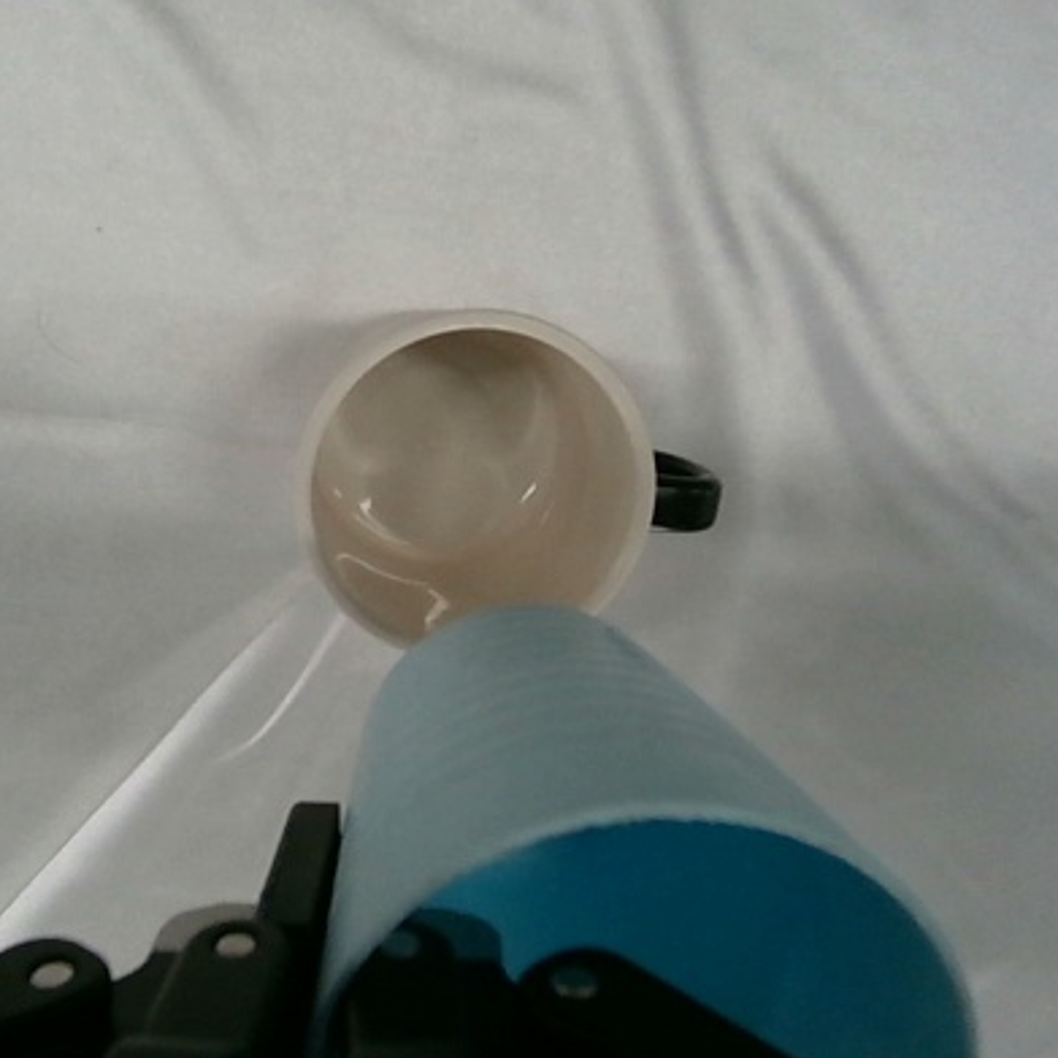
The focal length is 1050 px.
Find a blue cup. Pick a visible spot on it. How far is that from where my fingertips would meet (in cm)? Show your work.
Where the fingertips would meet: at (345, 895), depth ≈ 16.4 cm
Blue cup: at (550, 791), depth ≈ 11.8 cm
Forward = object depth − fingertip depth = 11.8 − 16.4 = -4.6 cm
Right of the fingertips ≈ 2.6 cm
Down from the fingertips ≈ -2.9 cm
Straight-line distance = √(forward² + right² + down²) = √((-4.6)² + 2.6² + (-2.9)²) = 6.0 cm
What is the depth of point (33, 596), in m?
0.353
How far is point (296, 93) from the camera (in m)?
0.326
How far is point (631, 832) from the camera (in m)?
0.177
